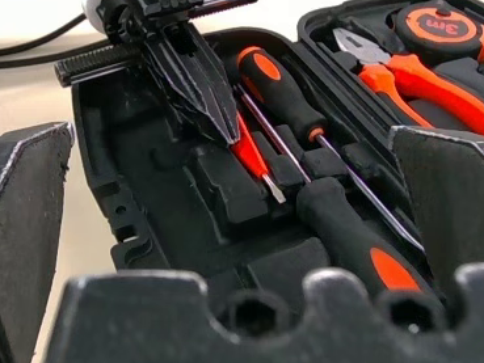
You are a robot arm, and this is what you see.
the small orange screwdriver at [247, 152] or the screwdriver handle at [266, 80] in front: The small orange screwdriver.
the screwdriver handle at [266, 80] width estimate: 1 inch.
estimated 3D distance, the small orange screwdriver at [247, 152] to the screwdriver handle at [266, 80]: 2 inches.
